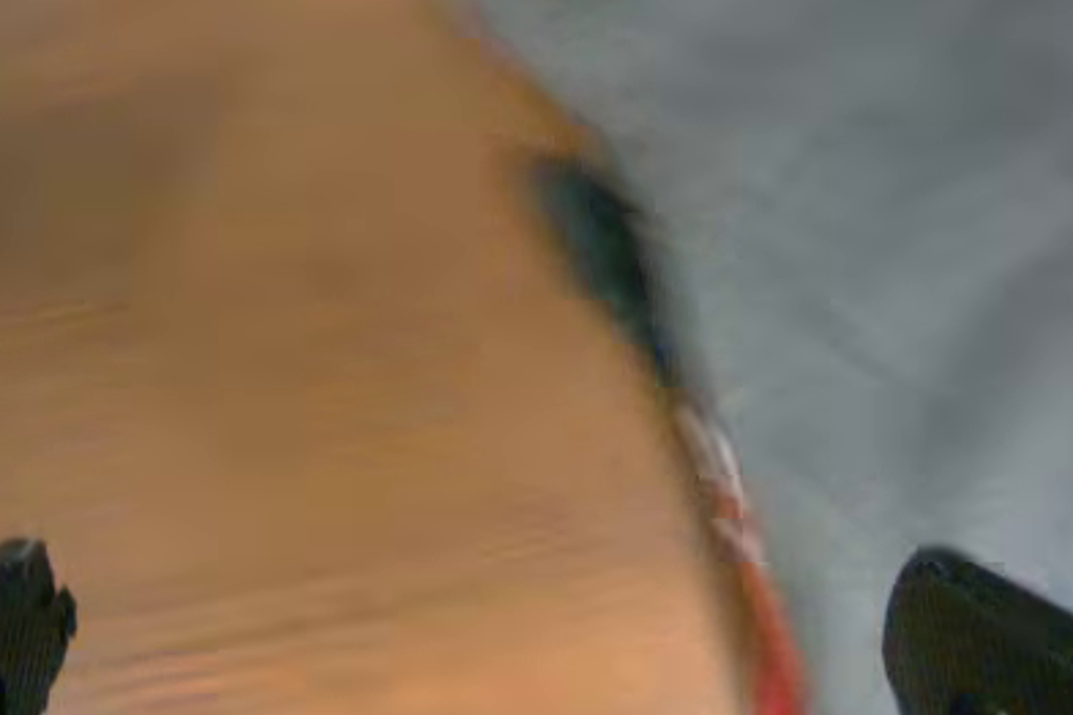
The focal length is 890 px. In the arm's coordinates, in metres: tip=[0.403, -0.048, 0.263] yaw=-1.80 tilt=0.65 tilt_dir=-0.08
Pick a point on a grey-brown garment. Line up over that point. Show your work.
Grey-brown garment: pixel (937, 23)
Where the gripper would land: (551, 491)
Offset right in the picture ≈ 0.146 m
Offset up in the picture ≈ 0.168 m
Picture right, in the arm's axes = (cos(yaw), sin(yaw)) = (cos(-1.80), sin(-1.80)) = (-0.227, -0.974)
Picture up, in the arm's axes = (-sin(yaw), cos(yaw)) = (0.974, -0.227)
Move = offset right × picture right + offset up × picture up = 0.146 × (-0.227, -0.974) + 0.168 × (0.974, -0.227) = (0.130, -0.180) m
Goal = tip + move = (0.403, -0.048) + (0.130, -0.180) = (0.533, -0.228) m
Distance to move = √(0.130² + (-0.180)²) = 0.222 m
Lined up before the move (within 0.02 m)? 0.222 ≥ 0.02, so no
